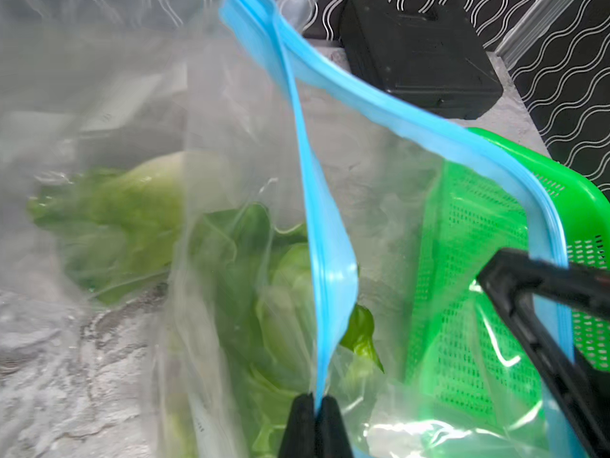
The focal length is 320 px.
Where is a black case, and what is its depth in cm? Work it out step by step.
Location: (420, 57)
Edges: (345, 47), (492, 68)
Apparent size = sqrt((492 - 345)**2 + (68 - 47)**2) = 148 px
True size ~ 24.5 cm
Depth = focal length * true size / apparent size = 320 * 24.5 / 148 = 53.0 cm
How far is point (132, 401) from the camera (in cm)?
29.8
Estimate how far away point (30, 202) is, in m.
0.330
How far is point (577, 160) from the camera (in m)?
0.610
